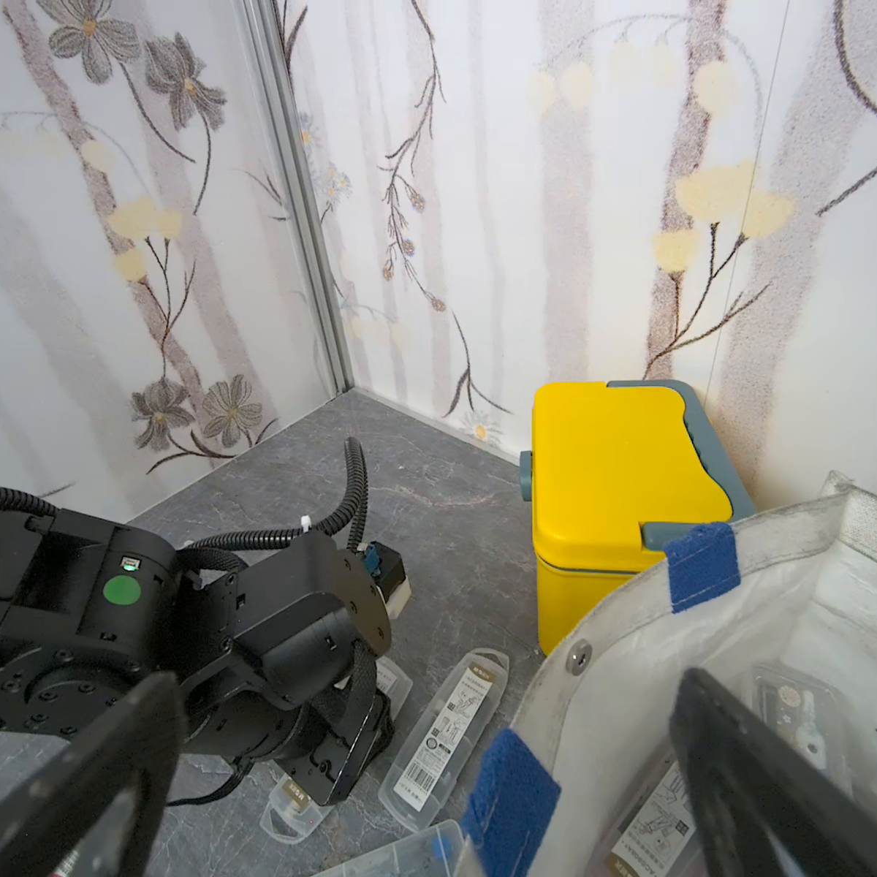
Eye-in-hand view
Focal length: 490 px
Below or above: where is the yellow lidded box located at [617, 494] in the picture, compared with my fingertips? Above.
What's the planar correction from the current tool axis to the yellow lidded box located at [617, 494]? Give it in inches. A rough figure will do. 6 in to the right; 5 in down.
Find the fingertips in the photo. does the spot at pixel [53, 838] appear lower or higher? Lower.
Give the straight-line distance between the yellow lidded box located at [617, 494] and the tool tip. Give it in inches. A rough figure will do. 13 in.
